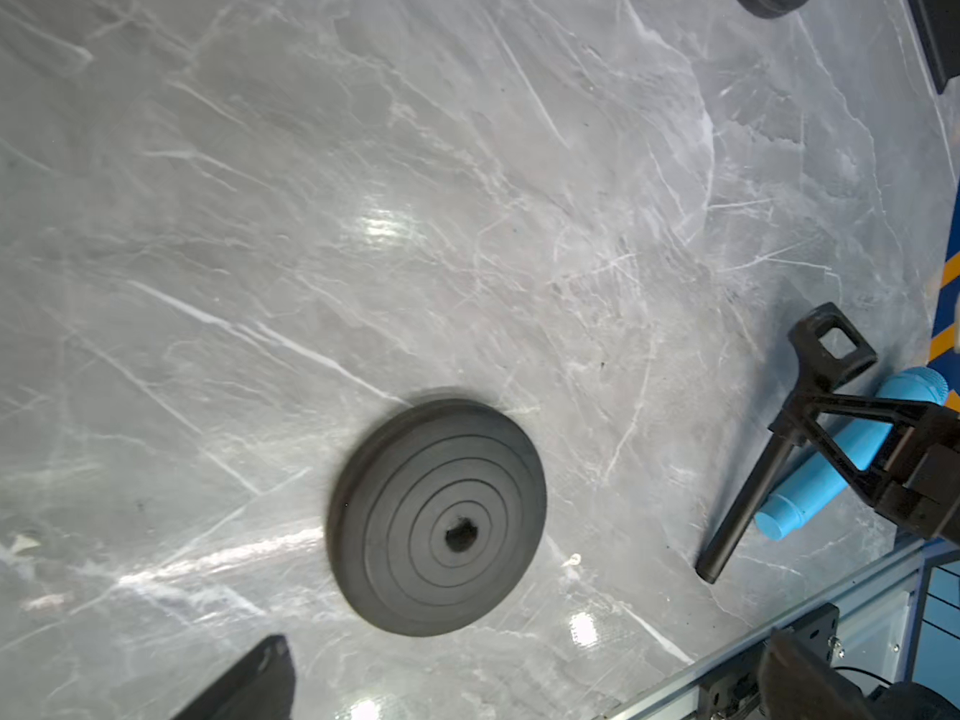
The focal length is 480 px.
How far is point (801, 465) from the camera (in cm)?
41.2
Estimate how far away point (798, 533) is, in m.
0.443
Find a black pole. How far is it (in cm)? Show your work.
Pixel: (759, 485)
Endpoints: (702, 578), (790, 432)
Apparent size = √((790 − 702)² + (578 − 432)²) = 170 px
True size ≈ 12.2 cm
Depth = focal length × true size / apparent size = 480 × 12.2 / 170 = 34.4 cm
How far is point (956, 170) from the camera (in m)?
0.480
